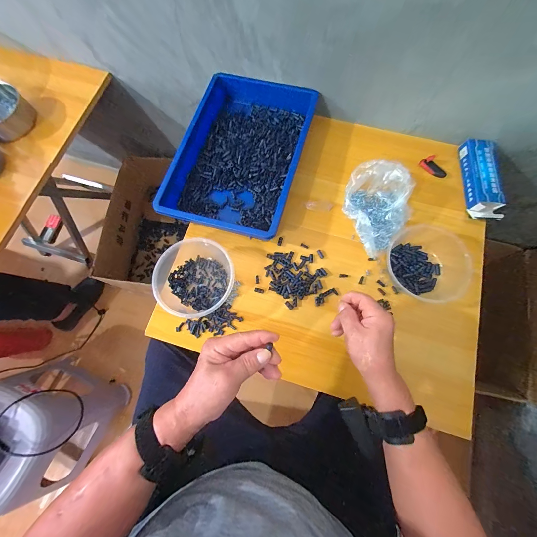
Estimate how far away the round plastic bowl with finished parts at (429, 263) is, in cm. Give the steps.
Edge pixels: (386, 263), (472, 263)
Physical size across the line of sight ≈ 16.1 cm
Size in the image = 472 - 386 = 86 px
Focal length ≈ 250 px
Depth = focal length * physical size / size in the image = 250 * 16.1 / 86 = 46.8 cm
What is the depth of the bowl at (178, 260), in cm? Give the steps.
Edge pixels: (151, 278), (234, 278)
Physical size across the line of sight ≈ 15.5 cm
Size in the image = 234 - 151 = 83 px
Depth = focal length * physical size / size in the image = 250 * 15.5 / 83 = 46.7 cm
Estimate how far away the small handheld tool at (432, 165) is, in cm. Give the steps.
Edge pixels: (427, 157), (442, 178)
Physical size across the line of sight ≈ 5.7 cm
Size in the image = sqrt((442 - 427)^2 + (178 - 157)^2) = 26 px
Depth = focal length * physical size / size in the image = 250 * 5.7 / 26 = 54.8 cm
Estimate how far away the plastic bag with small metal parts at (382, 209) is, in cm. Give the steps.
Edge pixels: (374, 160), (374, 259)
Physical size across the line of sight ≈ 19.6 cm
Size in the image = 259 - 160 = 99 px
Depth = focal length * physical size / size in the image = 250 * 19.6 / 99 = 49.5 cm
